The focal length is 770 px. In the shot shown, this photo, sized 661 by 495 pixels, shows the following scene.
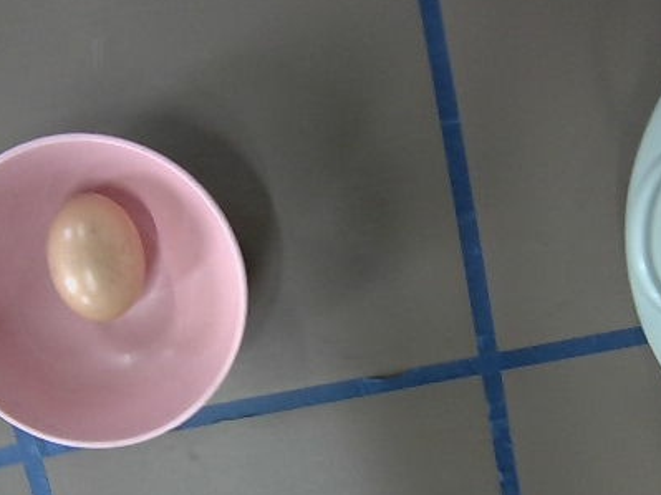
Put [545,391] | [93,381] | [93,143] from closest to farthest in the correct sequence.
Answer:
[93,143] → [93,381] → [545,391]

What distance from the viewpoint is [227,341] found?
0.34 metres

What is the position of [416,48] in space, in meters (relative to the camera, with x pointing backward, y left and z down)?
(-0.371, -0.041, -0.094)

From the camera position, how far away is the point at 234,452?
15.29 inches

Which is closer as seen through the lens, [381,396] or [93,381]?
[93,381]

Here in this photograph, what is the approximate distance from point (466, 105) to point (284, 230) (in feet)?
0.35

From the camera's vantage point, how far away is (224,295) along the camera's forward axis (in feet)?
1.14

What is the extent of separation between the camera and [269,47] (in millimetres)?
372

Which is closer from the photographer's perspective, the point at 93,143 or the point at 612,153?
the point at 93,143

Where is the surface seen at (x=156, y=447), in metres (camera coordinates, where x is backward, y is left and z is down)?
(-0.389, 0.089, 0.103)

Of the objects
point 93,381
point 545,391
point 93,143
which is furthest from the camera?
point 545,391

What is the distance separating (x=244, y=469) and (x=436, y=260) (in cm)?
14.5

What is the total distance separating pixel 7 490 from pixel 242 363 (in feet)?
0.46

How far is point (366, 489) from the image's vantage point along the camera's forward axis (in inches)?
15.34

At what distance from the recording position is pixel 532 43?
37.1 cm

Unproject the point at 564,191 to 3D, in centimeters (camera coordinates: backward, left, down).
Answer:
(-37.6, -11.4, -2.7)

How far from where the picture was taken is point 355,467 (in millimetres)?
389

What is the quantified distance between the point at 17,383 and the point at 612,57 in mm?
314

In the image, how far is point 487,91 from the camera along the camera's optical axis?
1.223ft

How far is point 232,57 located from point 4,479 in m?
0.24

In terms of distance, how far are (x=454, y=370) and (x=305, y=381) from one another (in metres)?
0.08

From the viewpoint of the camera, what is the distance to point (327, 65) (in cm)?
37.2
